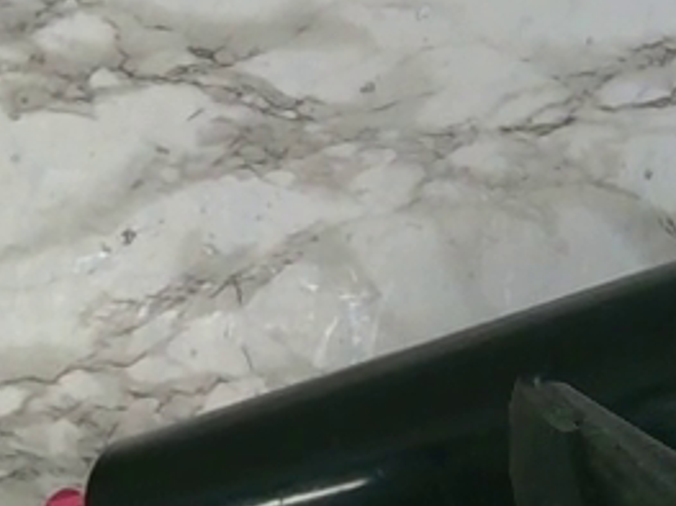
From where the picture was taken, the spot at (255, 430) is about 26.4 cm away.
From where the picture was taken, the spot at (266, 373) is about 44.8 cm away.
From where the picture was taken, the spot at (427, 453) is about 24.1 cm away.
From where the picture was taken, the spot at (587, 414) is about 12.5 cm away.
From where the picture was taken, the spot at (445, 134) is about 43.7 cm away.
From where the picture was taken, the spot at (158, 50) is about 47.8 cm away.
